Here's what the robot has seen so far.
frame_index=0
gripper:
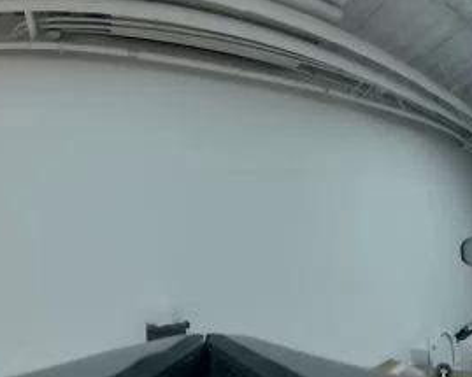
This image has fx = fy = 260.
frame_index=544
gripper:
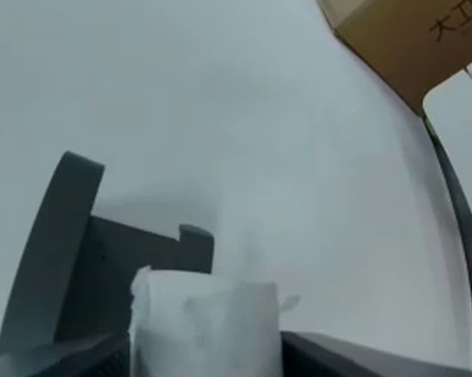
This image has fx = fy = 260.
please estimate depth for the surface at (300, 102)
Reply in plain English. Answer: 422 mm from the camera.
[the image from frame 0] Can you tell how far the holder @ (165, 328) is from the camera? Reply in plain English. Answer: 899 mm from the camera.
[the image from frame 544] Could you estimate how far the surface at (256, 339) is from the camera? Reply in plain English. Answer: Looks like 73 mm.
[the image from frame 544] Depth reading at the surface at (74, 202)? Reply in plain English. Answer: Roughly 93 mm from the viewpoint.
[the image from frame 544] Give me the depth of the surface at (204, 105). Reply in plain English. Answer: Roughly 291 mm.
